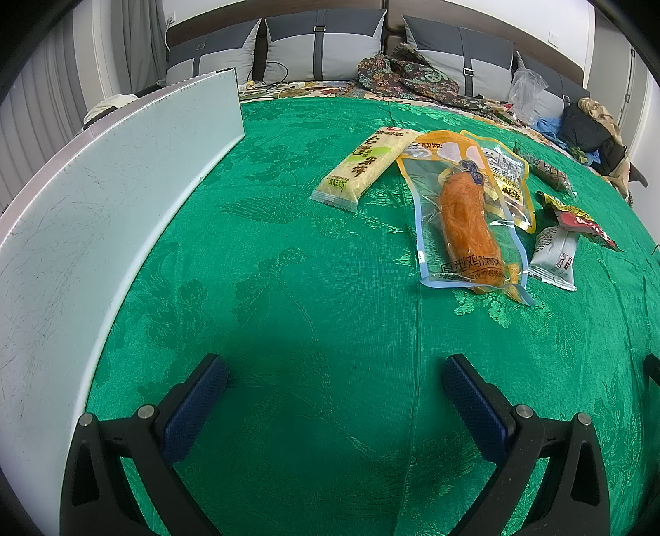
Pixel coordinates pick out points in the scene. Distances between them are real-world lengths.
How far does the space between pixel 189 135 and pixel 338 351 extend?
0.716 ft

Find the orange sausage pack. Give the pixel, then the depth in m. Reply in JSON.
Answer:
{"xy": [466, 218], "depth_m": 0.140}

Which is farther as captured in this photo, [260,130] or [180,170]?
[260,130]

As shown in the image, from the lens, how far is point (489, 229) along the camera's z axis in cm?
14.4

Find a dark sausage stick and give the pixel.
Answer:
(544, 166)

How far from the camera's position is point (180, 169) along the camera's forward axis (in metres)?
0.175

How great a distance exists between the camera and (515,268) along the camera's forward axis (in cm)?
13.3

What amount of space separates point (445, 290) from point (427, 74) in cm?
109.2

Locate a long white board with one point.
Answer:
(103,198)

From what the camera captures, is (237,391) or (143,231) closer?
(237,391)

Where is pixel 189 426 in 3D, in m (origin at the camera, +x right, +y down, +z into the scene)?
(-0.050, 0.050, 0.067)

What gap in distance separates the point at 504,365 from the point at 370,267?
95mm

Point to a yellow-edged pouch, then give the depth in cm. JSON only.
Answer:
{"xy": [507, 173], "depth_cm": 18.3}

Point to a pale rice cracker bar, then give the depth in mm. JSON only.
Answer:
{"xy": [363, 164], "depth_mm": 170}

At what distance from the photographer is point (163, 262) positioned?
0.491 ft

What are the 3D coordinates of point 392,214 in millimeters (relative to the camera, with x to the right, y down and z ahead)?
(42, -49, 174)

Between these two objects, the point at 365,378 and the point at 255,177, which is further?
the point at 255,177

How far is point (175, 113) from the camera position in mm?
143

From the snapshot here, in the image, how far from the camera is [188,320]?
12.4 cm

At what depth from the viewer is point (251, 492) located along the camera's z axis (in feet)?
0.247

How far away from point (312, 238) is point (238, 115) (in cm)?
22.1

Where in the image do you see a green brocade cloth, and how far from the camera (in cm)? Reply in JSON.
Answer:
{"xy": [288, 288], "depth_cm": 13.6}

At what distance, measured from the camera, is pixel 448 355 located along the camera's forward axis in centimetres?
11.2
